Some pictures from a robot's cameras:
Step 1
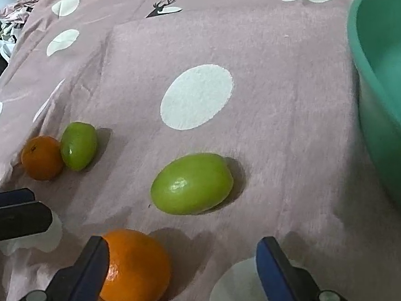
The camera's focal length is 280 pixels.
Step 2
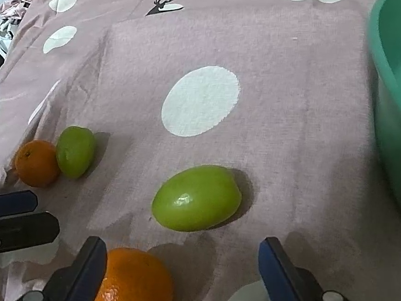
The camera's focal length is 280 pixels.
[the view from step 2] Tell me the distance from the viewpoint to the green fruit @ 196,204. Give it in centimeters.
14.8 centimeters.
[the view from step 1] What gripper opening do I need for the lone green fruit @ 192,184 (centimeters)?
3.5 centimeters.
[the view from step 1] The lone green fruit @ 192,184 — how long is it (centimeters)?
5.2 centimeters.
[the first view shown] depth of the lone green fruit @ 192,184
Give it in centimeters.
16.0 centimeters.
